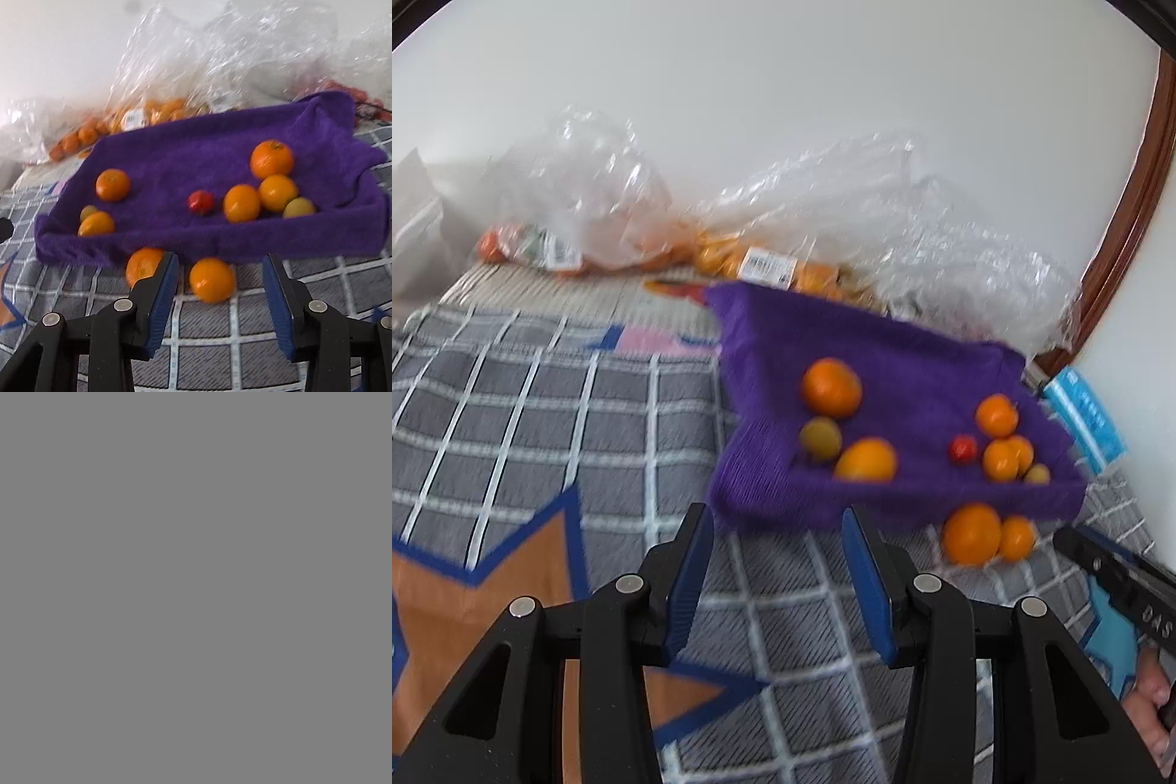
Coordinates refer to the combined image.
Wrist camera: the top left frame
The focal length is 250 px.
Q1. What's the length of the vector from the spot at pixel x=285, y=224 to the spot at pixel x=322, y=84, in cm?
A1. Roughly 25.9 centimetres.

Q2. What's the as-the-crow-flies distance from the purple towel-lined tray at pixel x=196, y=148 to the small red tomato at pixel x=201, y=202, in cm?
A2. approx 12.4 centimetres

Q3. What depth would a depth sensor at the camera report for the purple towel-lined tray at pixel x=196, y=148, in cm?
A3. Somewhere near 32.8 centimetres.

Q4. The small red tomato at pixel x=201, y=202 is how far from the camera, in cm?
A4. I'd say 22.5 centimetres.

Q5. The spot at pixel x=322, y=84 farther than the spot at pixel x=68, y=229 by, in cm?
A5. It's 5.7 centimetres deeper.

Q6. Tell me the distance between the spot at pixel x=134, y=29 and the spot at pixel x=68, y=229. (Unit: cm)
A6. The distance is about 32.2 centimetres.

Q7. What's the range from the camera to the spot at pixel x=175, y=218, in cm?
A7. The camera is 24.1 centimetres from the spot at pixel x=175, y=218.

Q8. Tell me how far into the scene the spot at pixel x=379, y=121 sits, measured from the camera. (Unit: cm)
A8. The depth is 27.1 centimetres.

